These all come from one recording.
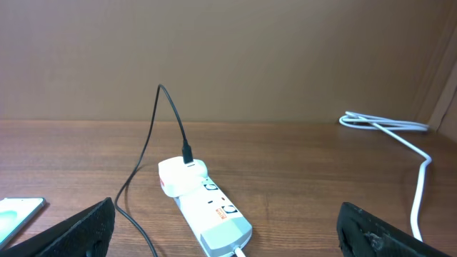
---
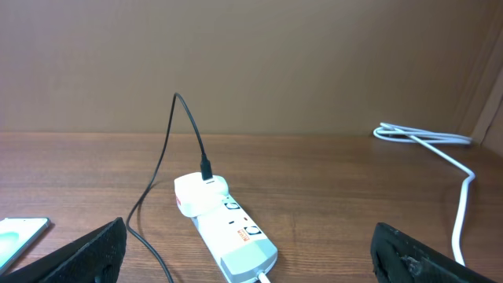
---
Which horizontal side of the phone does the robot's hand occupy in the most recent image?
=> right
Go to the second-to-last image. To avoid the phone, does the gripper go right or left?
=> right
